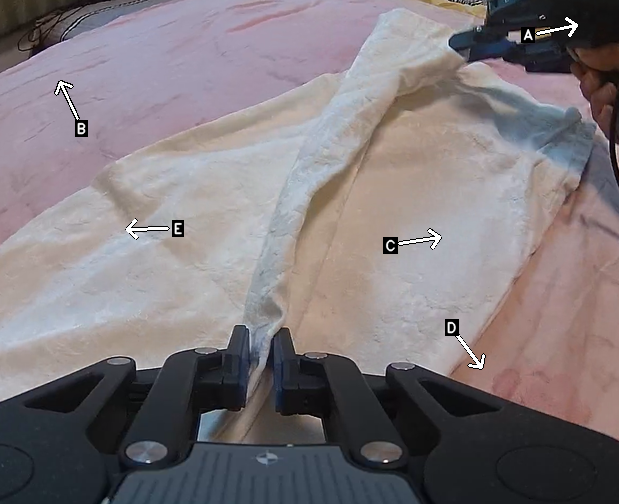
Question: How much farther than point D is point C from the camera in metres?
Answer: Approximately 0.039 m

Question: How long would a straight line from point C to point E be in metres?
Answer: Approximately 0.165 m

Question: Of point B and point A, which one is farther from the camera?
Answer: Point B

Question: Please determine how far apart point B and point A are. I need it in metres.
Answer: Approximately 0.514 m

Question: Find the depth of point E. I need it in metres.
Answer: Approximately 0.203 m

